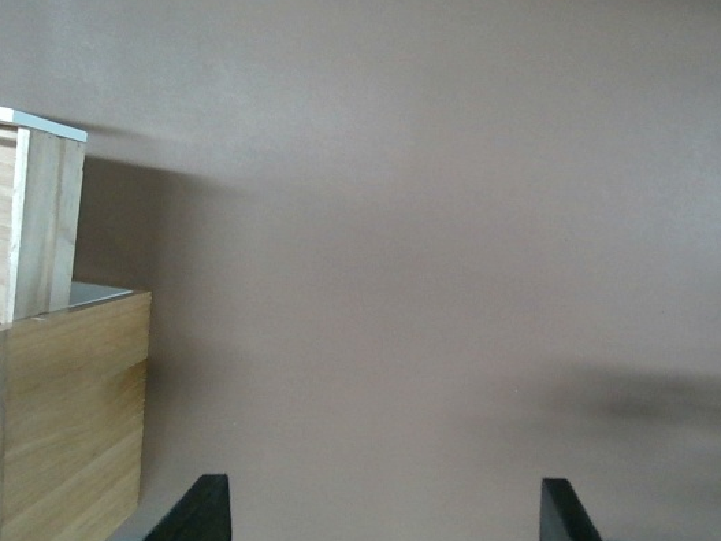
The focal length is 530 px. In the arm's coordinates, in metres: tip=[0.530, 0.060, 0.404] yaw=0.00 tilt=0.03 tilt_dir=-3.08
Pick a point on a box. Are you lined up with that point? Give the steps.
Box: pixel (33, 156)
Where the gripper would land: (423, 308)
Gap right in the image ≈ -0.283 m
Gap up in the image ≈ 0.138 m
Image right, in the arm's axes = (cos(yaw), sin(yaw)) = (cos(0.00), sin(0.00)) = (1.000, 0.000)
Image up, in the arm's axes = (-sin(yaw), cos(yaw)) = (0.000, 1.000)
Move = gap right · image right + gap up · image up = -0.283 · (1.000, 0.000) + 0.138 · (0.000, 1.000) = (-0.283, 0.138) m
Goal = tip + move = (0.530, 0.060) + (-0.283, 0.138) = (0.247, 0.198) m
Distance to move = √((-0.283)² + 0.138²) = 0.315 m
Lined up (within 0.02 m)? 0.315 ≥ 0.02, so no
